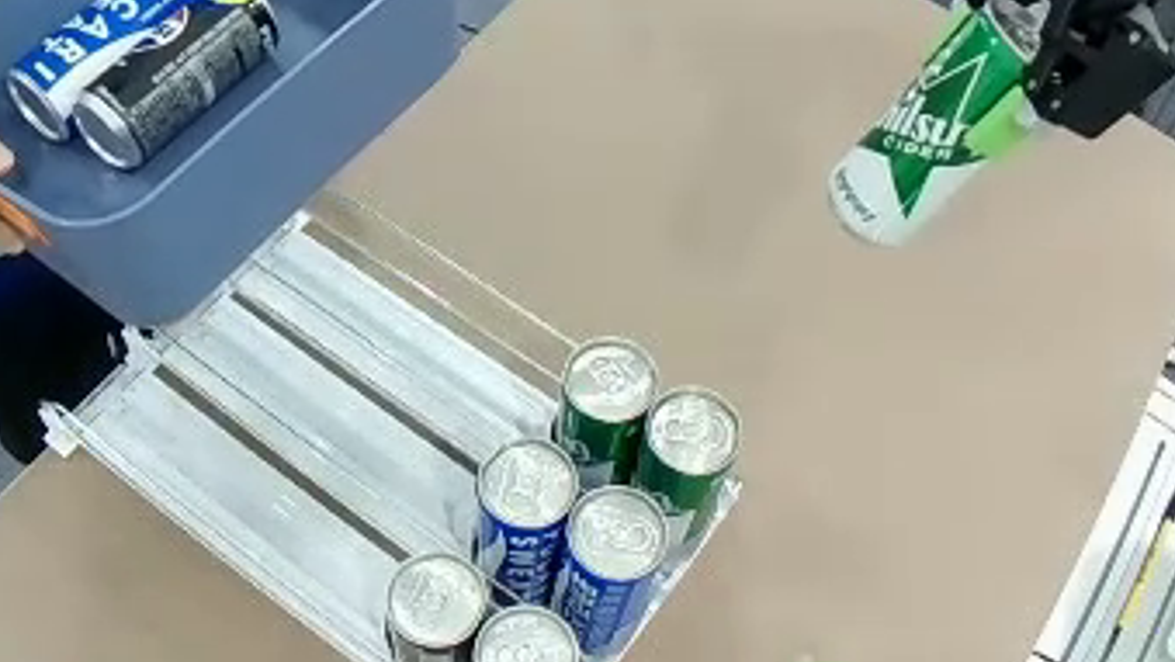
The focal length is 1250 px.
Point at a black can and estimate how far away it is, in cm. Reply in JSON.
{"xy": [150, 95], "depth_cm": 62.6}
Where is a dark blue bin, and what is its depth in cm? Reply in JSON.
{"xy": [157, 233], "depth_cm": 58.3}
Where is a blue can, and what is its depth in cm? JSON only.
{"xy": [74, 57], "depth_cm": 64.6}
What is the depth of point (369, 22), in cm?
62.8
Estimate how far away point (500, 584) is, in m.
0.691
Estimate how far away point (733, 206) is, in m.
0.905
